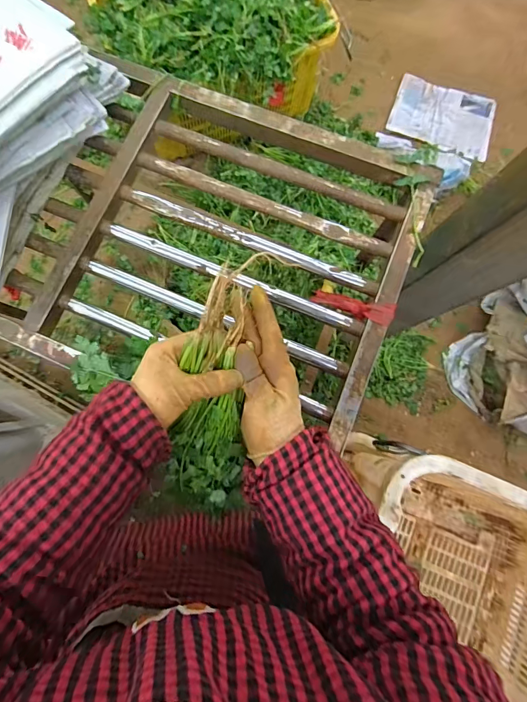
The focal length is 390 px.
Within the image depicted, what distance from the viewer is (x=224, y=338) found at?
1.251 feet

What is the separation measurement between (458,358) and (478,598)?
75.6cm

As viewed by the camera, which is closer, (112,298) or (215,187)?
(215,187)

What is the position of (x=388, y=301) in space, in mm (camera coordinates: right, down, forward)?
(162, -70, 517)

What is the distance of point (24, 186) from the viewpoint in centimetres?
47.8

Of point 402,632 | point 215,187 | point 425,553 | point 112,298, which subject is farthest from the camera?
point 112,298

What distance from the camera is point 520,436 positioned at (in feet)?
4.808

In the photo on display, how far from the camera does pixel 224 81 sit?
3.455 ft

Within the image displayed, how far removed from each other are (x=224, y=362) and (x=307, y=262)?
0.749 ft

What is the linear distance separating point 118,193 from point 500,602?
1183mm

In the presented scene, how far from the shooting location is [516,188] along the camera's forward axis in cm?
42.6

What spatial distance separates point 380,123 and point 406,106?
15.0 centimetres

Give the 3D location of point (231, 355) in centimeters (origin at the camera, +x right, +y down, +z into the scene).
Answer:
(-3.4, 0.1, 38.3)

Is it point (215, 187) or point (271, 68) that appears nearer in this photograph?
point (215, 187)

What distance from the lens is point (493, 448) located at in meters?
1.465

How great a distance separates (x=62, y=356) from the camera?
0.486 metres

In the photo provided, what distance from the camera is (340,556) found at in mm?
354

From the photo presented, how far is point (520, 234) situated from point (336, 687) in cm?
46.1

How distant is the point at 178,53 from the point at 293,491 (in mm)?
1241

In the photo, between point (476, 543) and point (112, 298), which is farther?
point (112, 298)

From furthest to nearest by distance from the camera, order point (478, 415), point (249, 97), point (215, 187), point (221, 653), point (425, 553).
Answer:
point (478, 415) → point (249, 97) → point (425, 553) → point (215, 187) → point (221, 653)

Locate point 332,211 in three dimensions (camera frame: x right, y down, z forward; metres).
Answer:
(0.247, -0.523, 1.385)

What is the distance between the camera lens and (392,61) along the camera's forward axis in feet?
5.206
